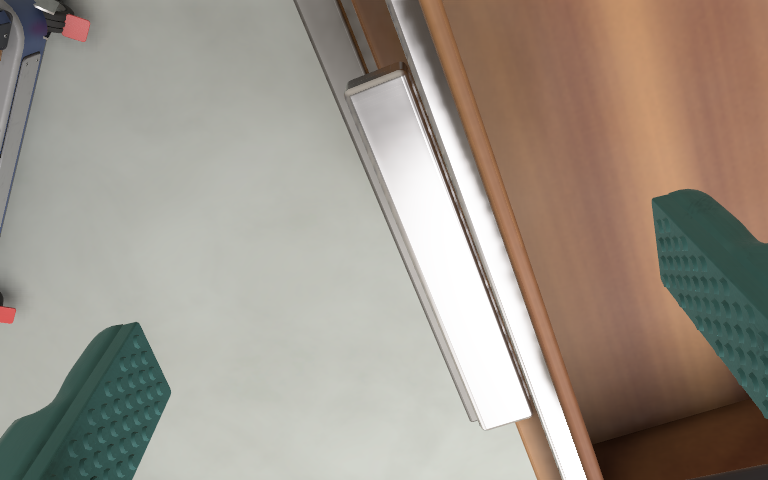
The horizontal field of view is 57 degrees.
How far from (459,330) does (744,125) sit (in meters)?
0.11

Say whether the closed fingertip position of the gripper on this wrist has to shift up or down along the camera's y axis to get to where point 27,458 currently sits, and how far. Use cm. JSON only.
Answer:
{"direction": "down", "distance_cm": 2.2}

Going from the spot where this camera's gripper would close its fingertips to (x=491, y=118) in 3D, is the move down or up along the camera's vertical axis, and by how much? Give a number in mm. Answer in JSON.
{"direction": "up", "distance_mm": 52}

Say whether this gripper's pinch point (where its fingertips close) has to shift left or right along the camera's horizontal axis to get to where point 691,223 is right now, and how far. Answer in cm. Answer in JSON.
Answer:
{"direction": "right", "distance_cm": 5.3}

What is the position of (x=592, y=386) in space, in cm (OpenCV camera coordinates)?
(7.9, 5.6, 26.8)

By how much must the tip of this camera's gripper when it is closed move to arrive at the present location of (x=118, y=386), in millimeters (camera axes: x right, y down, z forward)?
(-55, 16, -13)

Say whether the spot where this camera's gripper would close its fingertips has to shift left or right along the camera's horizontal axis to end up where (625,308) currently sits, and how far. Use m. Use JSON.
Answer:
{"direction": "right", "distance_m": 0.084}

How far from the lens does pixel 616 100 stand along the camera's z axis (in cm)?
22.3

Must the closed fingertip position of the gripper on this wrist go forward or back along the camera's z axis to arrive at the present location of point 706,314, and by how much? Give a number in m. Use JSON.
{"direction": "back", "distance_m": 0.027}

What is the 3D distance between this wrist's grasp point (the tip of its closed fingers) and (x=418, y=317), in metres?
1.08

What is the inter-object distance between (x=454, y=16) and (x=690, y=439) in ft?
0.58

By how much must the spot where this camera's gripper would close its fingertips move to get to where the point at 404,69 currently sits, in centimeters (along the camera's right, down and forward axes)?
(0.3, -5.7, 3.2)

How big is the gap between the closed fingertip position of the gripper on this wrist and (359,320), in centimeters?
108.0

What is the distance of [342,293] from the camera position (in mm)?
1202

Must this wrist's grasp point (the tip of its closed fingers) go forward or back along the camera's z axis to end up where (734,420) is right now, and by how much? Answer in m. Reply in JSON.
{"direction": "forward", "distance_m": 0.112}

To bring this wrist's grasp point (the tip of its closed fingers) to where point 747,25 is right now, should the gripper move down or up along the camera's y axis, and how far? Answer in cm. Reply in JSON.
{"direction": "up", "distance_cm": 7.8}

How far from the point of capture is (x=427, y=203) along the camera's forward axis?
0.20 metres

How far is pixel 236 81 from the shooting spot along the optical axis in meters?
1.05

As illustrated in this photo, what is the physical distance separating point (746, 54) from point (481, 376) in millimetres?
129

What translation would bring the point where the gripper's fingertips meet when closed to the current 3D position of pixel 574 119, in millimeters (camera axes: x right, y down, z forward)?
(58, -52, 74)
